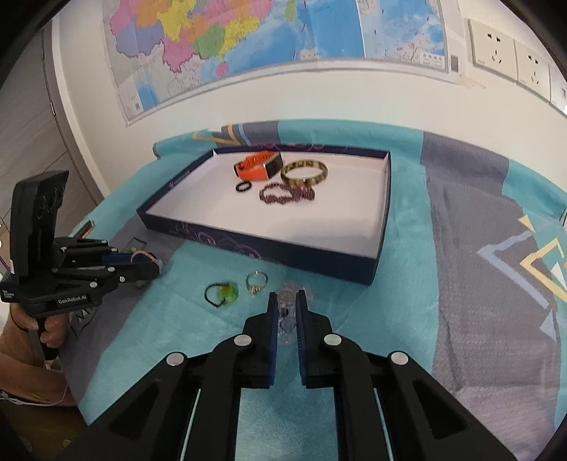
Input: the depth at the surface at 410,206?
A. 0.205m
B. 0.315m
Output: A. 0.205m
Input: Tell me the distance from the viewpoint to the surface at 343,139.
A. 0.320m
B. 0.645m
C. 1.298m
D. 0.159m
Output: A. 0.320m
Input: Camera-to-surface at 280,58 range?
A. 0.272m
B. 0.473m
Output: A. 0.272m
